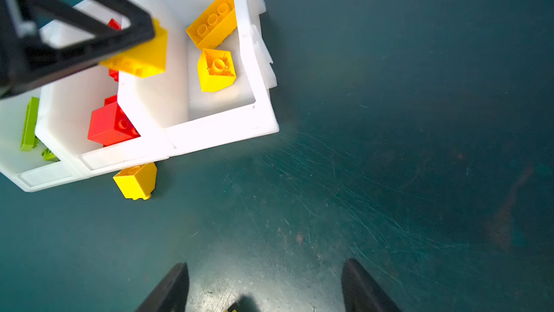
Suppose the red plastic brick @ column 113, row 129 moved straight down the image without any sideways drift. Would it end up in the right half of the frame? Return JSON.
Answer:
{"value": "no"}
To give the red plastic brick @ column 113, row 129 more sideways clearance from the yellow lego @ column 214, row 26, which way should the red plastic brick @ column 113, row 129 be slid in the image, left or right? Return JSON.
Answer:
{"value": "left"}
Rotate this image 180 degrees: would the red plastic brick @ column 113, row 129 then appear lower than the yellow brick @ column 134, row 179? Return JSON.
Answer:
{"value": "yes"}
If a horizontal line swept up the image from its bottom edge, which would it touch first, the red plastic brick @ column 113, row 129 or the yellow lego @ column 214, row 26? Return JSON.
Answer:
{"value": "the red plastic brick"}
